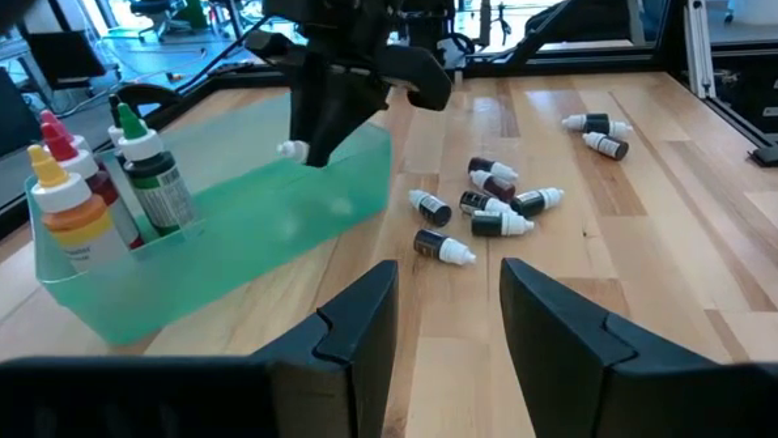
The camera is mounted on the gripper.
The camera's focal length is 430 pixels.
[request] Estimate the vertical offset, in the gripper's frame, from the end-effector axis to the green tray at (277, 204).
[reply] The up/down move of the end effector in its own frame that lines it up with the green tray at (277, 204) is 47 mm down.
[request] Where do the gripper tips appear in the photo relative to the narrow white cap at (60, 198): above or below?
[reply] In the photo, the gripper tips are below the narrow white cap at (60, 198).
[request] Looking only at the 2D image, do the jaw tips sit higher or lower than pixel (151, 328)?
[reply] The jaw tips are higher in the 2D image.
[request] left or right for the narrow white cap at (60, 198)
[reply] That's left.
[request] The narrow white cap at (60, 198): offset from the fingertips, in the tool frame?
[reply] It's 230 mm left, 29 mm down and 149 mm forward.
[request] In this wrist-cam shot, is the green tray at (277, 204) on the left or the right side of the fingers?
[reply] Left, judging by the image.
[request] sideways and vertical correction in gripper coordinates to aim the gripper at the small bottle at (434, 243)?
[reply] The alignment correction needed for the small bottle at (434, 243) in the gripper frame is 5 mm right and 77 mm down.
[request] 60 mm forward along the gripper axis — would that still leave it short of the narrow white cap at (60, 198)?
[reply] yep
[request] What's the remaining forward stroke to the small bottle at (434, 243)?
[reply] Estimated 188 mm.
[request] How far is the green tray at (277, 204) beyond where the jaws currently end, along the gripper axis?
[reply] 188 mm forward.
